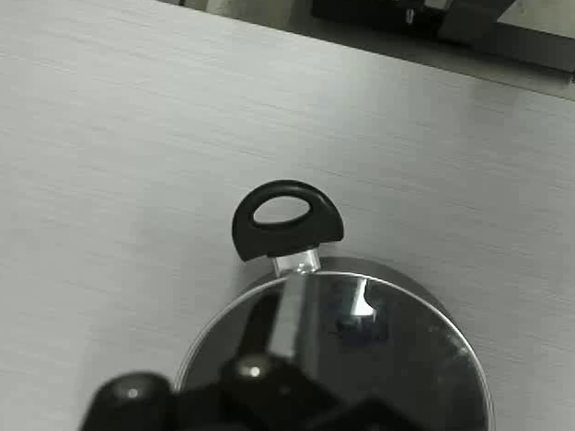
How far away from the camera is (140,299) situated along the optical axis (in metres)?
0.646

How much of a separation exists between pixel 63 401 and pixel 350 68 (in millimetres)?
413

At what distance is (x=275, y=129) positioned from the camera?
0.607 m

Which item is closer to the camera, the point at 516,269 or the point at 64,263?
the point at 516,269

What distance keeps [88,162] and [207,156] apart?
10.8cm

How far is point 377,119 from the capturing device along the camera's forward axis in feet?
1.938

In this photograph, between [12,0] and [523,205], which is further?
[12,0]

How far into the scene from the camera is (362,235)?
1.984ft

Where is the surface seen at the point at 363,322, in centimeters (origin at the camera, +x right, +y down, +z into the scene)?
(5.9, 8.2, 51.2)

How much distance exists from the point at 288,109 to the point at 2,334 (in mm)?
343

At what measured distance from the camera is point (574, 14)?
1432 millimetres

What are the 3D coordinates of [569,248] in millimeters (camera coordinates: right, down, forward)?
(251, 30, 576)

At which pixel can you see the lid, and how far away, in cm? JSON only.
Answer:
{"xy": [398, 358], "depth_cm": 50.9}

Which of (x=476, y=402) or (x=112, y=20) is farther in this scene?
(x=112, y=20)

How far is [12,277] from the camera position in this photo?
0.664m

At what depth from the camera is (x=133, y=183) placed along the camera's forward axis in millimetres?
634

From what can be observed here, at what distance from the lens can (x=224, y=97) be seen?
24.07 inches

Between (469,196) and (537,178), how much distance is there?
62 millimetres
